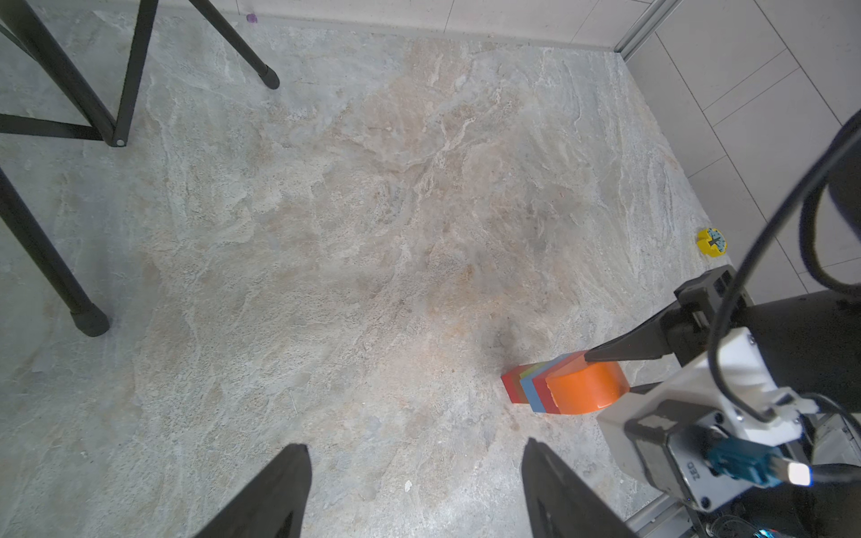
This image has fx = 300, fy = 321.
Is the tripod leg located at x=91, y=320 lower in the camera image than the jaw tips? No.
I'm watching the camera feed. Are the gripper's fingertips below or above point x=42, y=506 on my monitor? Above.
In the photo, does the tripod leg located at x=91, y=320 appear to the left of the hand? Yes.
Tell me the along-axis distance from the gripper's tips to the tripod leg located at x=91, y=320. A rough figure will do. 14 cm.
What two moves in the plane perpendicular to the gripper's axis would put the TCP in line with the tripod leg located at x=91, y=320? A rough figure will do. Left: 26 cm, down: 4 cm.
